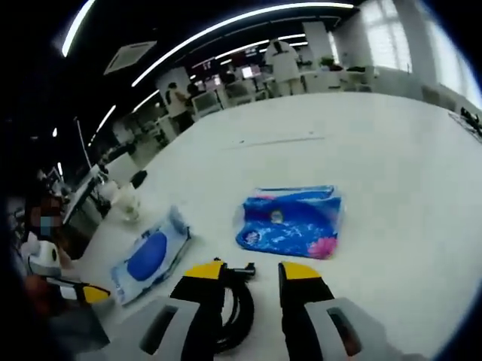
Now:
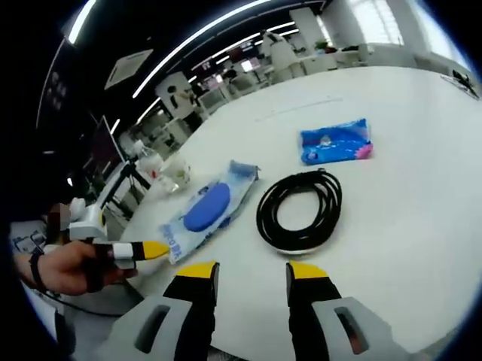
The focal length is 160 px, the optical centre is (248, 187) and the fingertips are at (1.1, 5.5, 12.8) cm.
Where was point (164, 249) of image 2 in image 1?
[104, 295]
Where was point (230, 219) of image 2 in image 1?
[163, 277]
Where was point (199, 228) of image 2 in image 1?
[139, 278]
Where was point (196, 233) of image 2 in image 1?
[137, 282]
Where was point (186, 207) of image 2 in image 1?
[130, 250]
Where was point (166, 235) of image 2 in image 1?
[112, 278]
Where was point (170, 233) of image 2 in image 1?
[116, 277]
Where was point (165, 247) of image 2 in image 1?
[105, 294]
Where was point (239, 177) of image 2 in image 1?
[174, 231]
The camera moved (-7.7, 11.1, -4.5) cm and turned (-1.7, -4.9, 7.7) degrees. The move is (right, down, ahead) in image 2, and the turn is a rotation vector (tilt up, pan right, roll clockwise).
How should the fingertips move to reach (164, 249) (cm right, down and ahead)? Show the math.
In image 1: (104, 295)
Lens distortion: too large to triangulate
Depth by eye ≈ 21.6 cm
Right of the camera ≈ -13.4 cm
Down from the camera ≈ 9.9 cm
From the fingertips = (right, down, depth) − fingertips = (-13.4, 9.9, 21.6) − (1.1, 5.5, 12.8) = (-14.5, 4.4, 8.8) cm
Would closing now pinch that exact spot? no
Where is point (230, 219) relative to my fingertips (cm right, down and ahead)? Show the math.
In image 1: (163, 277)
Lens distortion: too large to triangulate
Depth by eye ≈ 24.7 cm
Right of the camera = (x − centre x) × depth / focal length = (230 − 248) × 24.7 / 160 = -2.8 cm
Down from the camera = (y − centre y) × depth / focal length = (219 − 187) × 24.7 / 160 = 4.9 cm
From the fingertips = (right, down, depth) − fingertips = (-2.8, 4.9, 24.7) − (1.1, 5.5, 12.8) = (-3.9, -0.6, 11.9) cm
Would closing now pinch that exact spot? no
